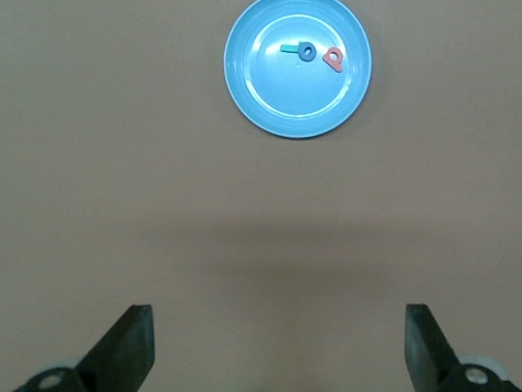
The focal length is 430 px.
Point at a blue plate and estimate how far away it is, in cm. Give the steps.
Position in the image: (296, 94)
Edges: (224, 63), (371, 63)
Size in pixels = 371 - 224 = 147 px
True size ≈ 19.8 cm
Distance from the camera = focal length * true size / size in pixels = 430 * 19.8 / 147 = 57.9 cm
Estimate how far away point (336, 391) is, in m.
0.648
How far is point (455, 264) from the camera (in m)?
0.626
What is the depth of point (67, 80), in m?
0.600
